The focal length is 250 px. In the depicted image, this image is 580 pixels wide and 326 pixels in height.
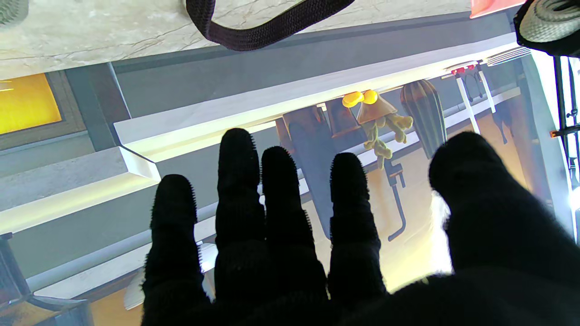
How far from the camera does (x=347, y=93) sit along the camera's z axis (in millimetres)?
507

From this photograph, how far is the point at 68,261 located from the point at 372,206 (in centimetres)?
50.2

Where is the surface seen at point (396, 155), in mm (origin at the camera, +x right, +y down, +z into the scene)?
(239, -18, 556)

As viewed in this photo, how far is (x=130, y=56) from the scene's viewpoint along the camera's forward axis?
13.45 inches

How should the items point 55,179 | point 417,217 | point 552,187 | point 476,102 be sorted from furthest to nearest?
point 552,187, point 476,102, point 417,217, point 55,179

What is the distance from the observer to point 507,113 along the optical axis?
762mm

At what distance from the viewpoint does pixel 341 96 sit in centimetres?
50.4

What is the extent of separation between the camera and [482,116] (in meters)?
0.706

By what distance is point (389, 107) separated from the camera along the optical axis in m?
0.557

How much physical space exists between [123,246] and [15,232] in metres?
0.117

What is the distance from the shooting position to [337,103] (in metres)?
0.499

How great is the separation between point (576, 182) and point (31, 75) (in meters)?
1.514

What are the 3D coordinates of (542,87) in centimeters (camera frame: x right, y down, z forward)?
(88.3, -26.4, 84.9)

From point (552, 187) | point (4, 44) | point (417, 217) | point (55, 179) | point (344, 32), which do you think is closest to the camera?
point (4, 44)

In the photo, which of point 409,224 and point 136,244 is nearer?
point 136,244

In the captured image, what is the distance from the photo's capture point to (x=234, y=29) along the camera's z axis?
13.76 inches

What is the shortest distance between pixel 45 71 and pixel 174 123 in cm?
15.9

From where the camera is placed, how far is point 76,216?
12.60 inches

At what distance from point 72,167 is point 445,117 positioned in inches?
30.24

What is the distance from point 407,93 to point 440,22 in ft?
0.818

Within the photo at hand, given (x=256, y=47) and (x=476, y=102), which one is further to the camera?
(x=476, y=102)

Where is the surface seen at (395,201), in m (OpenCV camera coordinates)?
(0.233, 0.084, 0.545)
